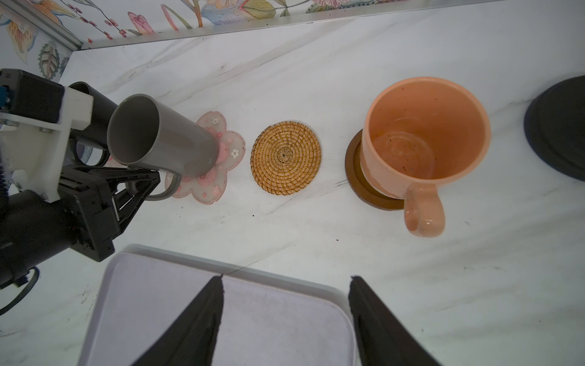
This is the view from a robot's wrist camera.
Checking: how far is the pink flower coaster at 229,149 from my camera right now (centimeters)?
Estimated at 33.4 centimeters.
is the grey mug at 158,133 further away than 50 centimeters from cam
no
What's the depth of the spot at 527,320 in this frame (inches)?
It's 7.7 inches away.
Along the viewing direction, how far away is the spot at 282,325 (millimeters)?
Its depth is about 246 millimeters.
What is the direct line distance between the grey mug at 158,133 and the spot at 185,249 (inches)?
I get 6.7 inches.
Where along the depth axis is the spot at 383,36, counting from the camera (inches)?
The spot at 383,36 sits about 12.3 inches away.
